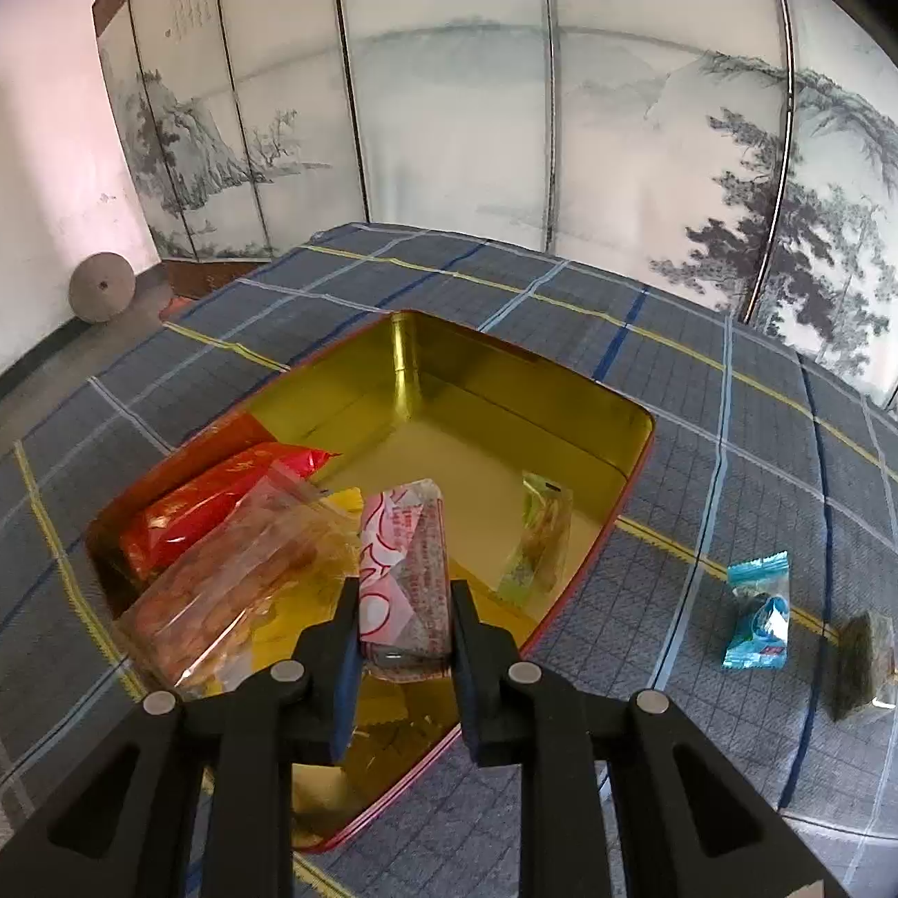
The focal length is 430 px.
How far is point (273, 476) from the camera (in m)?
0.178
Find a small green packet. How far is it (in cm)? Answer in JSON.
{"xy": [532, 572], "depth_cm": 18.6}
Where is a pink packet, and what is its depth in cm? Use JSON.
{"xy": [402, 562], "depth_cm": 10.5}
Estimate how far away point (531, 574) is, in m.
0.185
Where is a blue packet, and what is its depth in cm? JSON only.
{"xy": [755, 625], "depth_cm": 13.6}
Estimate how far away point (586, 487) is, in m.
0.219
